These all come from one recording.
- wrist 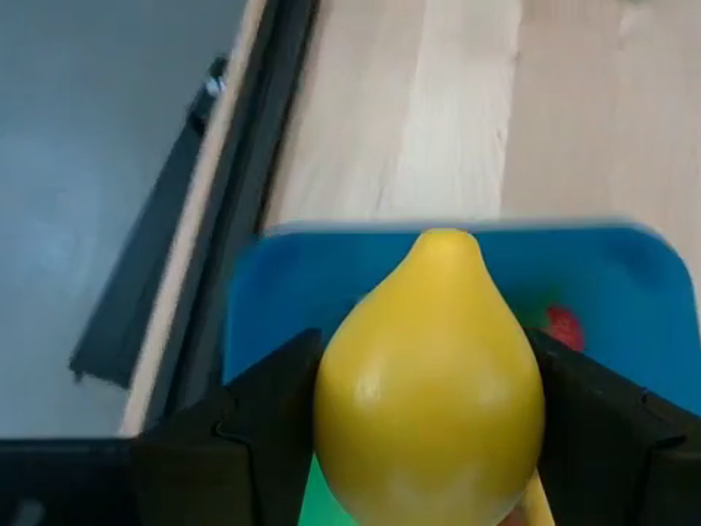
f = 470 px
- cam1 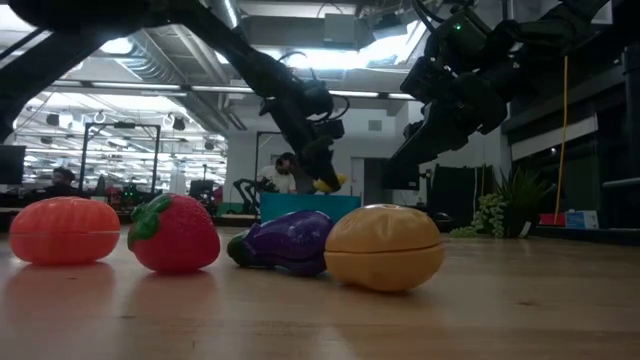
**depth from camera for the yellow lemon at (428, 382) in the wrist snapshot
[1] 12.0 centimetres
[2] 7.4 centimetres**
[2] 7.4 centimetres

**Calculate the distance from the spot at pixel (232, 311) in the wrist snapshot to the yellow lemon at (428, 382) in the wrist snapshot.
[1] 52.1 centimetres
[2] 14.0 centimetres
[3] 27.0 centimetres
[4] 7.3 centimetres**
[4] 7.3 centimetres

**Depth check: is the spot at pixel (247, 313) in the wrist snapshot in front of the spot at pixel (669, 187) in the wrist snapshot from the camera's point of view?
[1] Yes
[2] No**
[1] Yes

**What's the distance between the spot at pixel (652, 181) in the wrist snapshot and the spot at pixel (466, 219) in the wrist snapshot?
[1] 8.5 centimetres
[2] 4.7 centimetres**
[1] 8.5 centimetres

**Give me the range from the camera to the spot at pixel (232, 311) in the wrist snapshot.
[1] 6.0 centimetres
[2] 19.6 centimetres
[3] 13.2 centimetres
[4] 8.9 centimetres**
[3] 13.2 centimetres

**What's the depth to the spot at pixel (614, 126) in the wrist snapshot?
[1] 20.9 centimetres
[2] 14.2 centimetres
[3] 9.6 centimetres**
[1] 20.9 centimetres

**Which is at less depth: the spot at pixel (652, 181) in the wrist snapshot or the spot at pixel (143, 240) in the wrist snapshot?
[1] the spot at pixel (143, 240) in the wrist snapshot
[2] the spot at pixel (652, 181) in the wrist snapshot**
[2] the spot at pixel (652, 181) in the wrist snapshot

